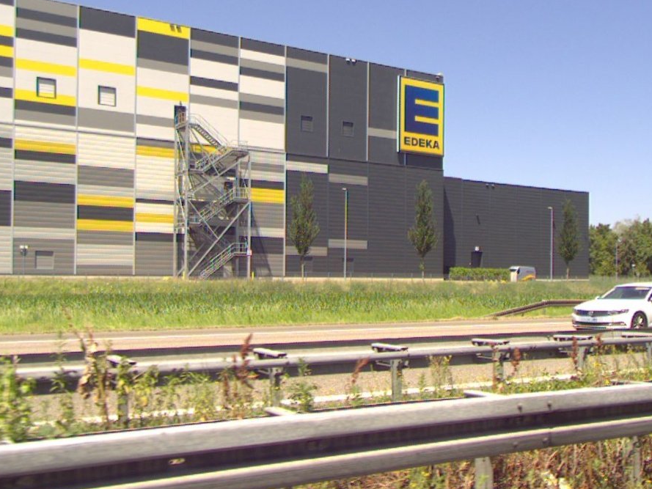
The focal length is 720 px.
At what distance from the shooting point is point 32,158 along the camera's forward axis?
237ft

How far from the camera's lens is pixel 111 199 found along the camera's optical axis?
3027 inches

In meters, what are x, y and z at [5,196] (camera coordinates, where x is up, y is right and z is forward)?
(4.65, -32.28, 70.66)

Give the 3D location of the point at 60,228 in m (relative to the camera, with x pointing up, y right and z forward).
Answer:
(1.61, -27.82, 73.73)

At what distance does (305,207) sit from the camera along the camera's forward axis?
6890 centimetres

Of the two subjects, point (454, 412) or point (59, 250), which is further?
point (59, 250)

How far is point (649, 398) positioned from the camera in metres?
4.55

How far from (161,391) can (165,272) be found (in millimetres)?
60948

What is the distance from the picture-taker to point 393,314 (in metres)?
28.1

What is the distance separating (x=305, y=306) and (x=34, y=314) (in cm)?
1244

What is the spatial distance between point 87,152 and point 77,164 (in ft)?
5.20

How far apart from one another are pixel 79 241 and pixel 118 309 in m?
48.7

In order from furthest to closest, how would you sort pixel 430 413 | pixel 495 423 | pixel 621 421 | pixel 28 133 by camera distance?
pixel 28 133 > pixel 621 421 > pixel 495 423 > pixel 430 413

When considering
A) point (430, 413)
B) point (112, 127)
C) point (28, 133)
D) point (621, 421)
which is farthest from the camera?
point (112, 127)

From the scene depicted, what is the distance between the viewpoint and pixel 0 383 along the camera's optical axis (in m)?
3.07

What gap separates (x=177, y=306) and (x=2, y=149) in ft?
161

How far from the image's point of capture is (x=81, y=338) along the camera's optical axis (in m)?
4.71

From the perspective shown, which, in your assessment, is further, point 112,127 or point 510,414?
point 112,127

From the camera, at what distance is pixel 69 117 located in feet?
245

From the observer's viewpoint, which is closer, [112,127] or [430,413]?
[430,413]

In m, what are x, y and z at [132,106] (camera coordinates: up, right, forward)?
(14.60, -21.43, 78.56)

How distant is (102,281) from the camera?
186 feet

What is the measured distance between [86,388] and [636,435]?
380 centimetres
